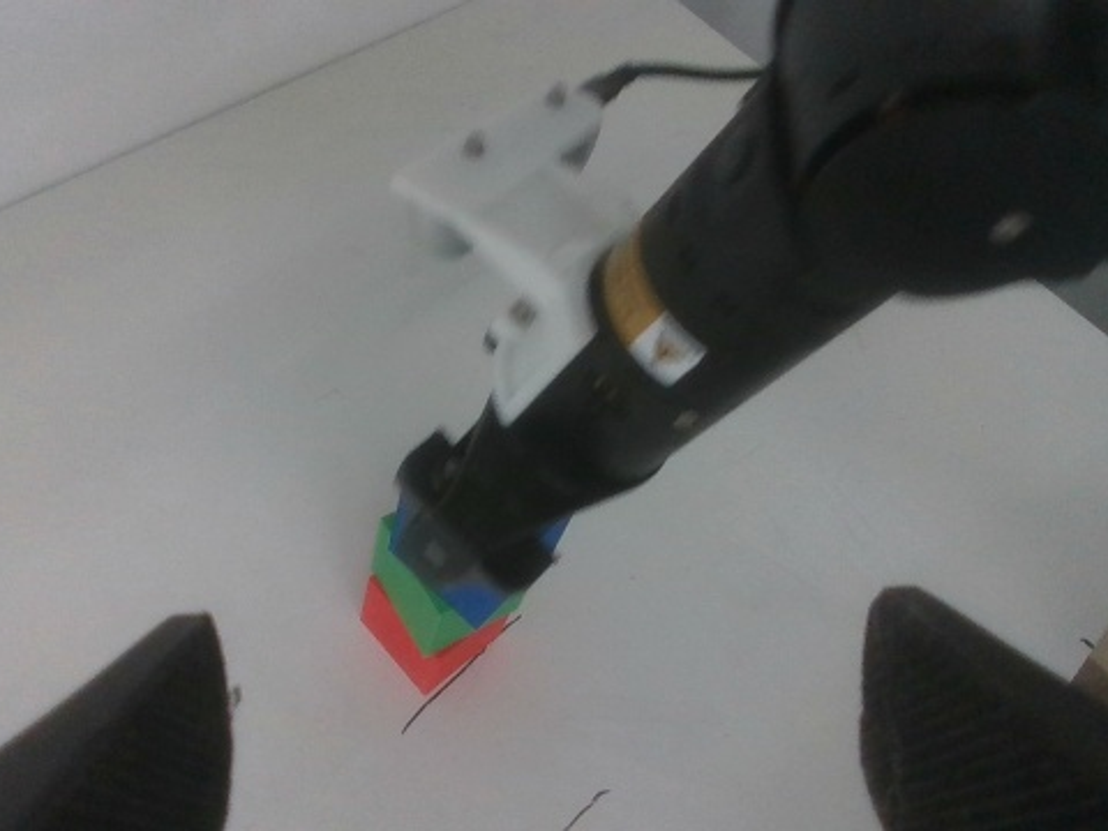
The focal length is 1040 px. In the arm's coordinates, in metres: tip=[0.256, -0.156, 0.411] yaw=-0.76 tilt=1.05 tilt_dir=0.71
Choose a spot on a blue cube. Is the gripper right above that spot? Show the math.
Blue cube: at (481, 603)
Spot straight below the gripper: below the picture
Gap right in the picture ~ 0.024 m
Gap up in the picture ~ 0.155 m
Picture right, in the arm's axes = (cos(yaw), sin(yaw)) = (cos(-0.76), sin(-0.76)) = (0.725, -0.689)
Picture up, in the arm's axes = (-sin(yaw), cos(yaw)) = (0.689, 0.725)
Move = gap right * picture right + gap up * picture up = 0.024 * (0.725, -0.689) + 0.155 * (0.689, 0.725) = (0.124, 0.096) m
New position = tip + move = (0.256, -0.156) + (0.124, 0.096) = (0.380, -0.060) m
Length of the move = sqrt(0.124**2 + 0.096**2) = 0.157 m
Lined up (within 0.02 m)? 0.157 >= 0.02, so no
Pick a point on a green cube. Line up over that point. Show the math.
Green cube: at (437, 592)
Spot straight below the gripper: below the picture
Gap right in the picture ~ 0.005 m
Gap up in the picture ~ 0.156 m
Picture right, in the arm's axes = (cos(yaw), sin(yaw)) = (cos(-0.76), sin(-0.76)) = (0.725, -0.689)
Picture up, in the arm's axes = (-sin(yaw), cos(yaw)) = (0.689, 0.725)
Move = gap right * picture right + gap up * picture up = 0.005 * (0.725, -0.689) + 0.156 * (0.689, 0.725) = (0.111, 0.110) m
New position = tip + move = (0.256, -0.156) + (0.111, 0.110) = (0.367, -0.046) m
Length of the move = sqrt(0.111**2 + 0.110**2) = 0.156 m
Lined up already (within 0.02 m)? 0.156 >= 0.02, so no
